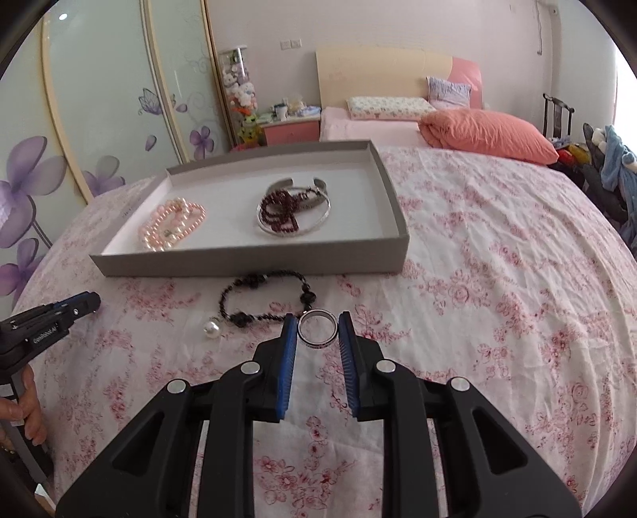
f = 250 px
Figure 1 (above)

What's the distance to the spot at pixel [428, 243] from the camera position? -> 19.6 cm
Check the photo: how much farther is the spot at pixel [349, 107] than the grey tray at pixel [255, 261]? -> 137.9 cm
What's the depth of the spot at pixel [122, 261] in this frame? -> 18.4 cm
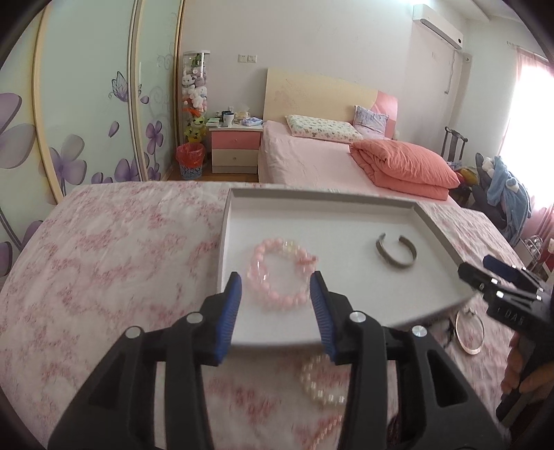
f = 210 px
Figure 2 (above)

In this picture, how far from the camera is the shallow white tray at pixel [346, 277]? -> 22.6 cm
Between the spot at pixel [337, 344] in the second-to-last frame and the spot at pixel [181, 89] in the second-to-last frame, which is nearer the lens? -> The spot at pixel [337, 344] in the second-to-last frame
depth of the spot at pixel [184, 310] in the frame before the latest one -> 17.2 cm
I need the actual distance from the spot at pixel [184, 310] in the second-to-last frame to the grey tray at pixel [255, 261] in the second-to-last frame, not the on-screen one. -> 7.3 cm
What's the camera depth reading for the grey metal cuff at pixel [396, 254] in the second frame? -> 26.1 cm
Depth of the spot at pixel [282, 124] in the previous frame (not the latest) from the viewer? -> 168.0 cm
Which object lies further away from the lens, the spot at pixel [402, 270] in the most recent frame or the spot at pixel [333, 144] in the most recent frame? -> The spot at pixel [333, 144] in the most recent frame
